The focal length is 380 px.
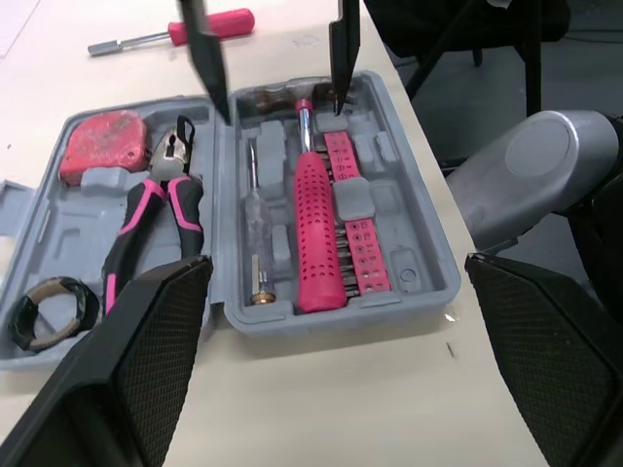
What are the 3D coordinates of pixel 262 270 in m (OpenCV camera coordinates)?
(-0.027, 0.020, 0.210)

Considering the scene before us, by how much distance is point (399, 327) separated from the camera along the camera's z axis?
0.653ft

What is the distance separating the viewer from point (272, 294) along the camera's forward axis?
0.202 meters

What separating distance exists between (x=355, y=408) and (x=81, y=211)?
0.701ft

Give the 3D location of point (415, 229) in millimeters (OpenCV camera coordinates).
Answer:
(58, -3, 218)

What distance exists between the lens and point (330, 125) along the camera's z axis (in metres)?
0.273

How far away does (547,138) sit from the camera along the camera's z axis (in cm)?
34.6

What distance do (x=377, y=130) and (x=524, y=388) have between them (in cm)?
22.2

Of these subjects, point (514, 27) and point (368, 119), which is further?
point (514, 27)

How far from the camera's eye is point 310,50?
1.191 feet

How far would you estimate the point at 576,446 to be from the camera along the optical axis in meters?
0.063

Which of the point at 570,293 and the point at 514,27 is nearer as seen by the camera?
the point at 570,293

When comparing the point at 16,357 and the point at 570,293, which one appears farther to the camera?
the point at 16,357

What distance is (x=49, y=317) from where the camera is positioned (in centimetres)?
20.9

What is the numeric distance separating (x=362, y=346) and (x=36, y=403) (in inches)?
6.29

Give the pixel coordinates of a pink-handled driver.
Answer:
(209, 24)

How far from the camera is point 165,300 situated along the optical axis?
0.071 m

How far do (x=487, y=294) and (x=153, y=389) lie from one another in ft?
0.249
